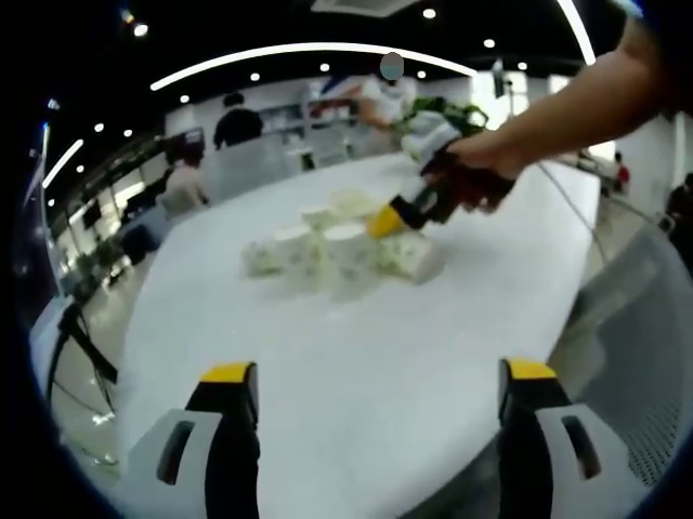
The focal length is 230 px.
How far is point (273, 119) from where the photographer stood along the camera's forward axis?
13.059ft

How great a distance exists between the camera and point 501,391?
3.28 inches

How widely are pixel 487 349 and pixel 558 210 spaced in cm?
54.6

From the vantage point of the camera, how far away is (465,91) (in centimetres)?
427.4

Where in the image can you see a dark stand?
(81, 346)

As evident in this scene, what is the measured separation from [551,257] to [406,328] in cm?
29.4

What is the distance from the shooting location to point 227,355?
0.226 metres

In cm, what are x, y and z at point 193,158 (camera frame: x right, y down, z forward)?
(-217.8, -132.4, 199.6)

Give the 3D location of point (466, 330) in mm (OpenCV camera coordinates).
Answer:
(105, 71, 228)

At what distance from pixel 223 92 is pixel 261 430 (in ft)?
18.353

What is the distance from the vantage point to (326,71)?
13.322ft

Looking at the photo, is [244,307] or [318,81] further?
[318,81]

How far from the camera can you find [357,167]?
1052 mm

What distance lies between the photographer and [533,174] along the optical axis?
826 millimetres

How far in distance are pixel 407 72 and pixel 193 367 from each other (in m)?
6.949

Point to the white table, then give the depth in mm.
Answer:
(357, 367), 209 mm

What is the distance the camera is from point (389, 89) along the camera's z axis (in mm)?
1293

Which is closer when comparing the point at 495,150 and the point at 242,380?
the point at 242,380

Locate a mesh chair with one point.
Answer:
(650, 357)

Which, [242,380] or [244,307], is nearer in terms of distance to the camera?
[242,380]
